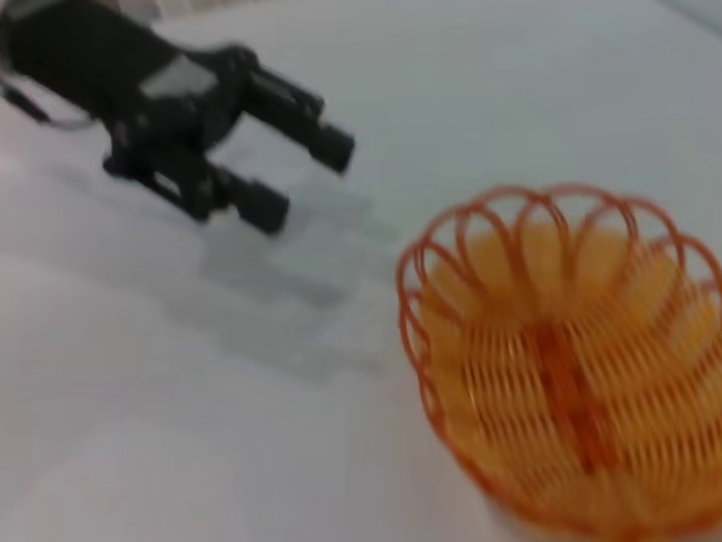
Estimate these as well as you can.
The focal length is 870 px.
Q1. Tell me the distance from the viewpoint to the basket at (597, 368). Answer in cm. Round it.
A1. 35 cm

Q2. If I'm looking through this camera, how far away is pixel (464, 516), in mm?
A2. 312 mm

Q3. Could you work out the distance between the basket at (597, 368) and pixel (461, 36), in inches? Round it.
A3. 14 in

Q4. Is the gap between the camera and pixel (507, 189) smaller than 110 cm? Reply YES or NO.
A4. YES

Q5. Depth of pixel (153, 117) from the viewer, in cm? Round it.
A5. 34 cm

